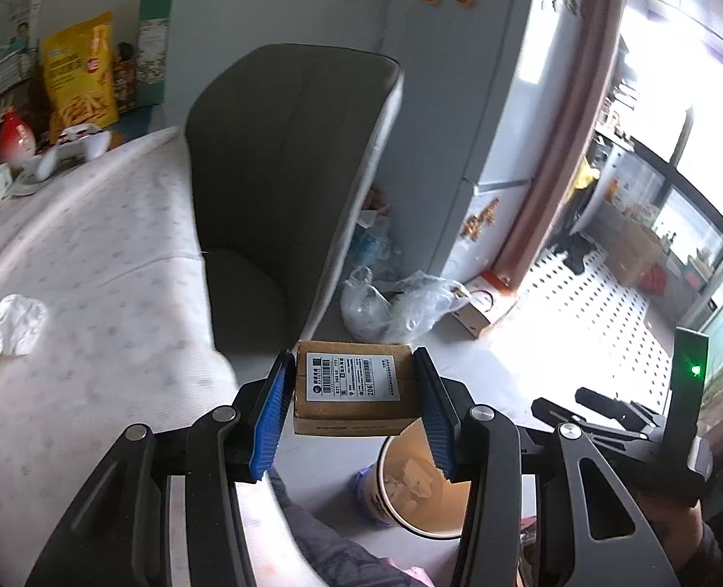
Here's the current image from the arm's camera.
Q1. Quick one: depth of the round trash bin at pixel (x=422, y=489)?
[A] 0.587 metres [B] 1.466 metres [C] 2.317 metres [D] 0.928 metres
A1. A

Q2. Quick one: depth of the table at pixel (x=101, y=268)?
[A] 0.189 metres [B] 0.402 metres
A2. A

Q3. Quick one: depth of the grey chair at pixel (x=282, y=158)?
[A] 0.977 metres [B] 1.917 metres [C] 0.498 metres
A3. C

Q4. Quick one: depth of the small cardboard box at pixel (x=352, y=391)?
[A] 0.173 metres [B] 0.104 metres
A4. B

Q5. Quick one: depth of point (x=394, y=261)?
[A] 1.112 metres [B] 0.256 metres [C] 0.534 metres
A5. A

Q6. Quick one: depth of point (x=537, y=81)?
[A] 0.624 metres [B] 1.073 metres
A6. A

